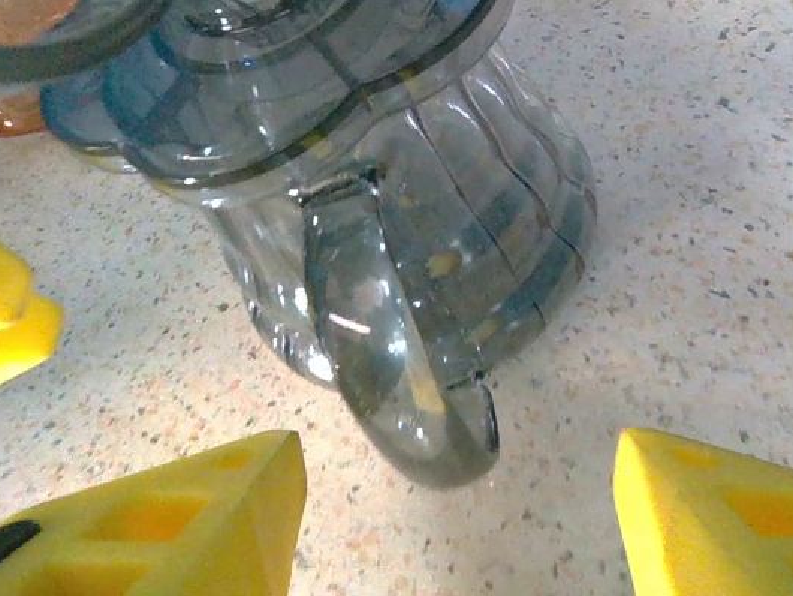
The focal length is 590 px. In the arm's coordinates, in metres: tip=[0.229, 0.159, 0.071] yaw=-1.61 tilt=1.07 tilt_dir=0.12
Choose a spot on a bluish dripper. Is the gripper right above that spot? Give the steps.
Bluish dripper: pixel (283, 59)
Spot straight below the gripper: (473, 473)
Error right in the image ≈ -0.017 m
Error up in the image ≈ 0.053 m
Image right, in the arm's axes = (cos(yaw), sin(yaw)) = (cos(-1.61), sin(-1.61)) = (-0.039, -0.999)
Image up, in the arm's axes = (-sin(yaw), cos(yaw)) = (0.999, -0.039)
Move = error right * image right + error up * image up = -0.017 * (-0.039, -0.999) + 0.053 * (0.999, -0.039) = (0.054, 0.015) m
Target = tip + move = (0.229, 0.159) + (0.054, 0.015) = (0.283, 0.174) m
Length of the move = sqrt(0.054^2 + 0.015^2) = 0.056 m
Lined up (within 0.02 m)? 0.056 >= 0.02, so no
